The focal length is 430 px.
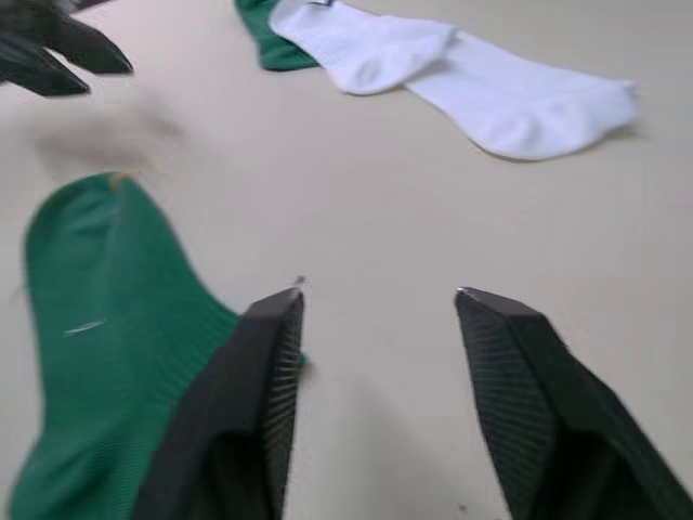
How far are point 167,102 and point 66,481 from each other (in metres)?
0.293

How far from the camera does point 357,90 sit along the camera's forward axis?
29.9 centimetres

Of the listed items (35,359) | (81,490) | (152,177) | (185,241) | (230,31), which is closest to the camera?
(81,490)

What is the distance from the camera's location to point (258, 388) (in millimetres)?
61

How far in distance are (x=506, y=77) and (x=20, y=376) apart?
12.53 inches

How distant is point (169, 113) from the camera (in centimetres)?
33.2

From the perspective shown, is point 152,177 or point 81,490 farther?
point 152,177

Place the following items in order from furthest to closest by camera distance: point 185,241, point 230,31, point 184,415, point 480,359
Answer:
1. point 230,31
2. point 185,241
3. point 480,359
4. point 184,415

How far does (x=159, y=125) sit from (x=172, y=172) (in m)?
0.074

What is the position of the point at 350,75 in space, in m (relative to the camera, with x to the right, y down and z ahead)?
(0.003, -0.135, 0.313)

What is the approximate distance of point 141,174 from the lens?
0.914 feet

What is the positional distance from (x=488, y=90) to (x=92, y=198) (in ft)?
0.850

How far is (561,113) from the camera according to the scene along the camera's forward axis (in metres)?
0.238

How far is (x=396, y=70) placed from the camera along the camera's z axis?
11.75 inches

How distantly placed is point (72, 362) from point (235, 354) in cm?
15.3

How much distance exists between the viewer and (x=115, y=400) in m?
0.162

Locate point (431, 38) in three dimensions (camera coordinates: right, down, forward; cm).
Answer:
(6.5, -16.6, 31.8)

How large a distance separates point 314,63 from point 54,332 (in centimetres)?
26.9

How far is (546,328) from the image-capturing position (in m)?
0.071

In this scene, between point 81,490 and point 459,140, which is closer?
point 81,490

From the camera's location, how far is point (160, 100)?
1.151 ft

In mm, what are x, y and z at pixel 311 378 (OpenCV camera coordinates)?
(-12, 44, 152)

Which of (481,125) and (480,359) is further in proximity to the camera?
(481,125)
